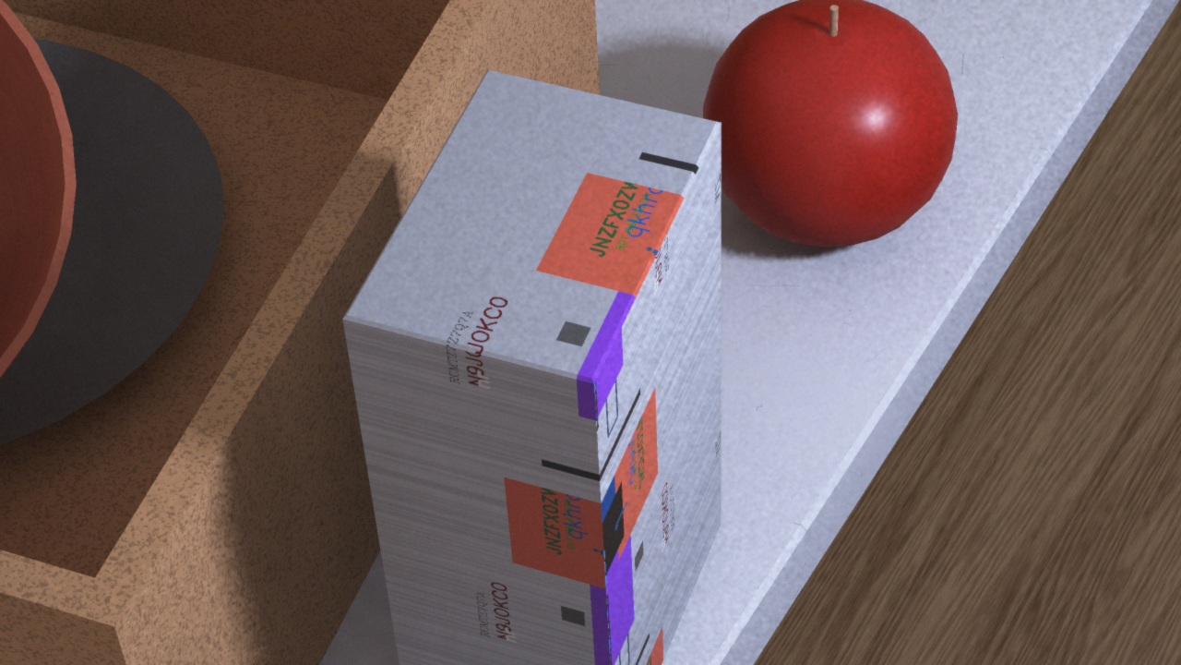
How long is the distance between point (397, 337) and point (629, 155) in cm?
7.6

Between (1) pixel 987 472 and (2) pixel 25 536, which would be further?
(1) pixel 987 472

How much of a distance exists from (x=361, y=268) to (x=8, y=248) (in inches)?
4.94

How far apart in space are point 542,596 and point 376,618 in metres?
0.10

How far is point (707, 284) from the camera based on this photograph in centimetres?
64.7

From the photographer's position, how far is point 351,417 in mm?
688

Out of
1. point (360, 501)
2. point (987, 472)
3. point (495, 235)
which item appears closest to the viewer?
point (495, 235)

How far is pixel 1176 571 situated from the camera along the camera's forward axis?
1876mm

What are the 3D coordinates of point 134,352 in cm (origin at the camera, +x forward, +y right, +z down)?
(76.5, -13.6, 0.6)

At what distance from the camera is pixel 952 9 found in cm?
88.2

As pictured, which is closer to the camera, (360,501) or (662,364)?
(662,364)

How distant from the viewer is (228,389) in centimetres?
62.0

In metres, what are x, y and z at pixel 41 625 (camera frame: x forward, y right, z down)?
(0.587, -0.126, 0.067)

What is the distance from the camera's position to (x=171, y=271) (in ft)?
2.59

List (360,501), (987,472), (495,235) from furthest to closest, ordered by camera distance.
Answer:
(987,472) > (360,501) > (495,235)

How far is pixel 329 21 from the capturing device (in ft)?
2.76

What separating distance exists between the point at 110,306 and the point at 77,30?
0.14 meters

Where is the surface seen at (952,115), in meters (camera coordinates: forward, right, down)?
(0.781, 0.110, -0.066)

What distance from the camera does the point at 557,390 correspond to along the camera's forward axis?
572 millimetres

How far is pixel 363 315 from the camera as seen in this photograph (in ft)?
1.91

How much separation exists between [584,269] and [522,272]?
14mm

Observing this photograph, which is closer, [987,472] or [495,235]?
[495,235]

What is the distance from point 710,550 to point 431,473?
0.466 feet
